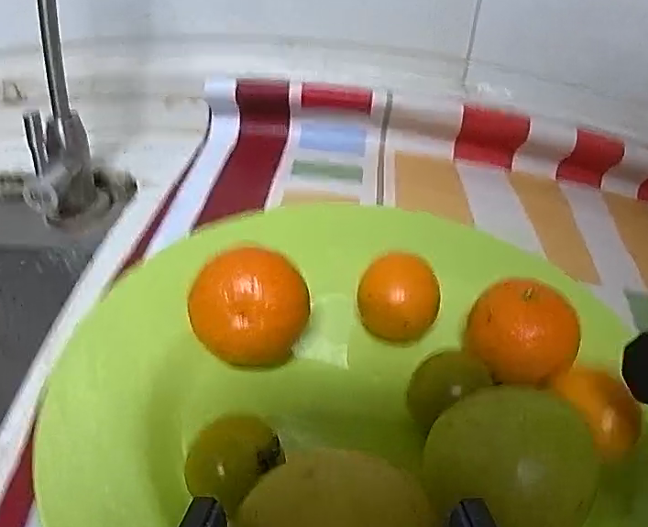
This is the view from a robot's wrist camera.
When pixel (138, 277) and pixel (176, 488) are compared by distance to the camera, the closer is pixel (176, 488).
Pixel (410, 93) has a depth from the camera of three hundred twenty-seven millimetres.
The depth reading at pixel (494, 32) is three hundred seventeen millimetres.
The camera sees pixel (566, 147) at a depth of three hundred twenty-six millimetres.
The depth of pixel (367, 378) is one hundred ninety-two millimetres.
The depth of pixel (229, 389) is one hundred eighty-two millimetres.
